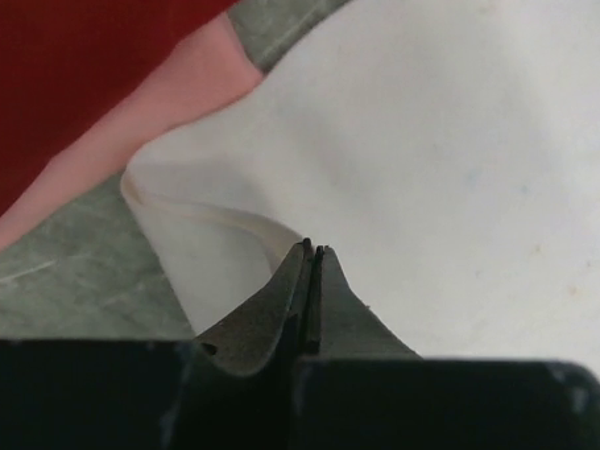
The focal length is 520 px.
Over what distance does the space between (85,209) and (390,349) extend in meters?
0.159

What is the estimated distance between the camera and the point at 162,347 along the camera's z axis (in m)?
0.035

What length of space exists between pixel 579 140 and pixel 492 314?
0.355ft

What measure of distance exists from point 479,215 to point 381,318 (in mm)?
74

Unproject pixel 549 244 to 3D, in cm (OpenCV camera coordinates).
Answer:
(14.2, 1.1, 28.4)

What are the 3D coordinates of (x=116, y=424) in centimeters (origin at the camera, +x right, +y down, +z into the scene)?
(-1.1, 1.2, 3.2)

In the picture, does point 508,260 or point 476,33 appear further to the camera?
point 508,260

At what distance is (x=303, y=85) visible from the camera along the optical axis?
20.7 centimetres

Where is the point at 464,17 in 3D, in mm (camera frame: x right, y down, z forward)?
(71, -90, 214)

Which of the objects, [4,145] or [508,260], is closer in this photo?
[4,145]

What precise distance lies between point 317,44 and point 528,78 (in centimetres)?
10.7

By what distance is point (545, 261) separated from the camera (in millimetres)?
289

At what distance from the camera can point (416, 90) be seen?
8.72 inches

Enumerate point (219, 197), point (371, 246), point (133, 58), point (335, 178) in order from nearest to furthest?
1. point (133, 58)
2. point (219, 197)
3. point (335, 178)
4. point (371, 246)

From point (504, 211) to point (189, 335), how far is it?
16.9 cm

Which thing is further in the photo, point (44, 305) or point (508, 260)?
point (508, 260)

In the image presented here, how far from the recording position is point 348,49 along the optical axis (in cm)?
20.6

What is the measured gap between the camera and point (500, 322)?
29.8 centimetres

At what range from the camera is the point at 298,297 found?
104 millimetres

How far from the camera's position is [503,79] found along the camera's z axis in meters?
0.231

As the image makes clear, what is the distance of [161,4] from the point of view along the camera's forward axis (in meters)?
0.127

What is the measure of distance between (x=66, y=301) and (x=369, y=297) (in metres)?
0.137

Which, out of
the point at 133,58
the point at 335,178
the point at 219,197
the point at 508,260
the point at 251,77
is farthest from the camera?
the point at 508,260
